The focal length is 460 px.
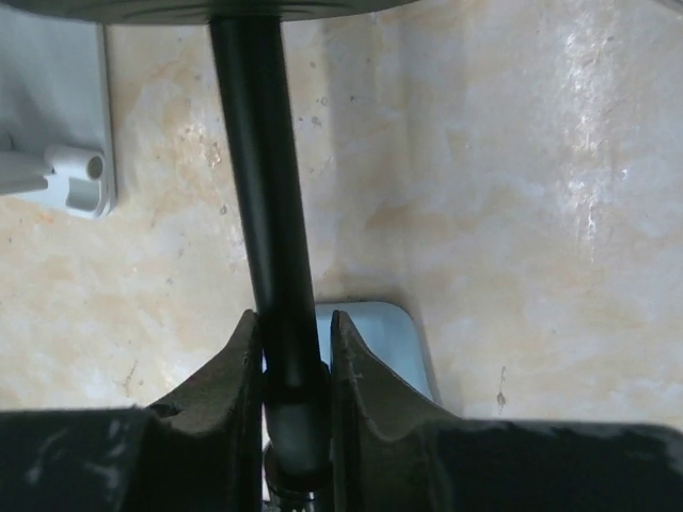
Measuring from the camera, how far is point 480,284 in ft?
0.592

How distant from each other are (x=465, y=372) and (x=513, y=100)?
0.112m

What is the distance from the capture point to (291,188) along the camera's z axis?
0.109 meters

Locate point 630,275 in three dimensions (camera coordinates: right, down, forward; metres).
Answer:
(0.101, 0.007, 0.167)

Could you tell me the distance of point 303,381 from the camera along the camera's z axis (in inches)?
4.77

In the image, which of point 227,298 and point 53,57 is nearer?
point 53,57

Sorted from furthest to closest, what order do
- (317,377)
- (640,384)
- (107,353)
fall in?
(107,353), (640,384), (317,377)

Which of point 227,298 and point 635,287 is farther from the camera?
point 227,298

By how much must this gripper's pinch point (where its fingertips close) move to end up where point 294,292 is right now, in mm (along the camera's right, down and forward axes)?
(0, -12, -32)

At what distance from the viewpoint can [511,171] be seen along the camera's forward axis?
6.25 inches

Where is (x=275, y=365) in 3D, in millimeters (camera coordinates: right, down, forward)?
(-14, 23, 97)

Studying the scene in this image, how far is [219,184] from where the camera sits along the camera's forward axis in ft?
0.603

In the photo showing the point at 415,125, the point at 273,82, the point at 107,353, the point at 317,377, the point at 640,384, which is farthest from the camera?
the point at 107,353

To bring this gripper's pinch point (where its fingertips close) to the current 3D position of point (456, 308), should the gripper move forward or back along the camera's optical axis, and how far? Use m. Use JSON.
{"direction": "forward", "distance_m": 0.039}

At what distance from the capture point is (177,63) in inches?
6.48

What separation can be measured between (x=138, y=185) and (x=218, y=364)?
0.125 m

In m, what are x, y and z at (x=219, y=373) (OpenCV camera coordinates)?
(-0.025, 0.024, 0.091)

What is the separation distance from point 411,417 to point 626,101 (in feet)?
0.412

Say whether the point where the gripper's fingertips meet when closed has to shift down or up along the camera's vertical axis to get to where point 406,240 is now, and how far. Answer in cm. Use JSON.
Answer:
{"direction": "up", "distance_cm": 2.7}

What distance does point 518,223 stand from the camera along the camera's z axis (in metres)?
0.167

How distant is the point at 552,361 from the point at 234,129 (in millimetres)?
156

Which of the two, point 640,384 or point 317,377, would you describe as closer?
point 317,377

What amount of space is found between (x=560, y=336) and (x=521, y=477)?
0.554ft

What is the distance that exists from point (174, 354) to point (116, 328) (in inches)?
1.34

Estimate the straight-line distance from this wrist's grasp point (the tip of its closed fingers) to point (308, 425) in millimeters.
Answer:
35

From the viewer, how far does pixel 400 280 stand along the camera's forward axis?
0.187 meters

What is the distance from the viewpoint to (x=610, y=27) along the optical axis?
0.135 meters
